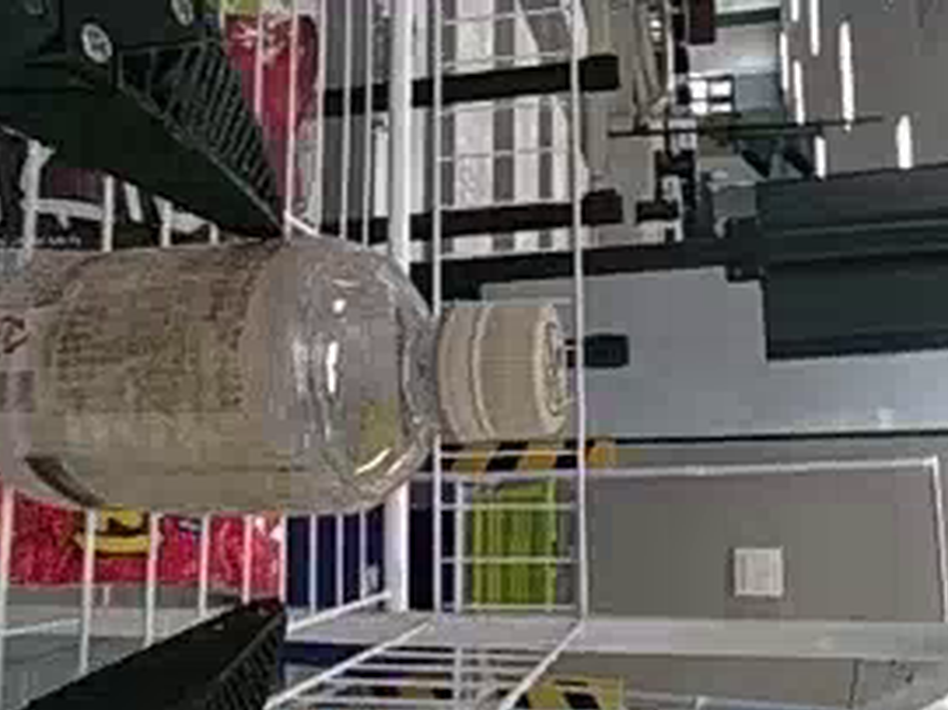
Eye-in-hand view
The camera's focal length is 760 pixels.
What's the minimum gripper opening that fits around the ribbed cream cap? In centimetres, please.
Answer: 2.8
